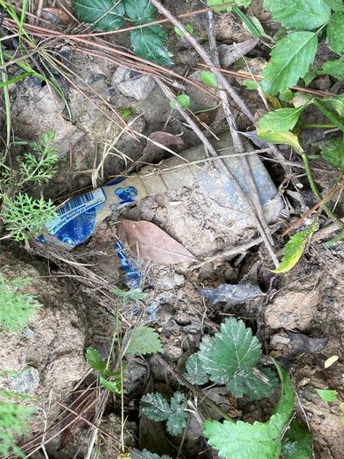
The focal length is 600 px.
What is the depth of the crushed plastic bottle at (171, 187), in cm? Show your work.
Opposite edges: (65, 246), (263, 163)
Real size ~ 15.6 cm
Size in the image = sqrt((263 - 65)**2 + (246 - 163)**2) = 215 px
Distance from the camera = focal length * real size / size in the image = 600 * 15.6 / 215 = 43.5 cm
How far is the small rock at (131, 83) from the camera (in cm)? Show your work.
Opposite edges: (113, 75), (152, 91)
Real size ~ 3.1 cm
Size in the image = sqrt((152 - 113)**2 + (91 - 75)**2) = 42 px
Distance from the camera = focal length * real size / size in the image = 600 * 3.1 / 42 = 44.3 cm
